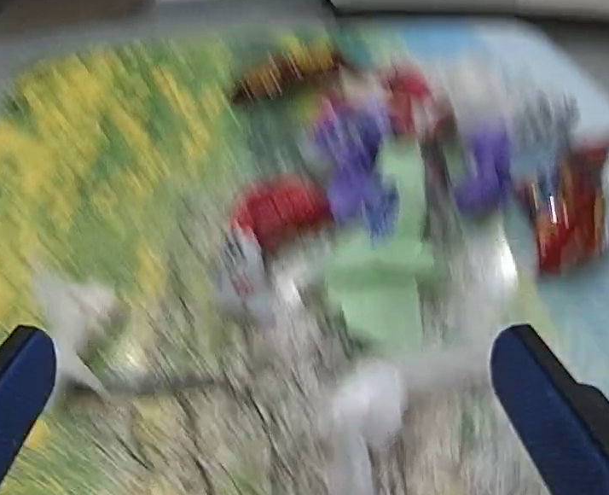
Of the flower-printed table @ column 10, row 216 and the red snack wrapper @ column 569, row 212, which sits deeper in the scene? The flower-printed table
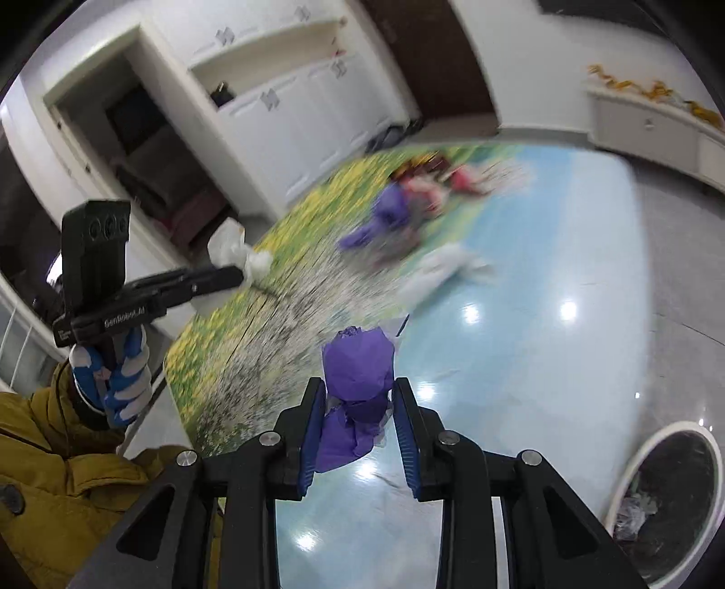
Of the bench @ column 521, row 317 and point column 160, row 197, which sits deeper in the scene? Point column 160, row 197
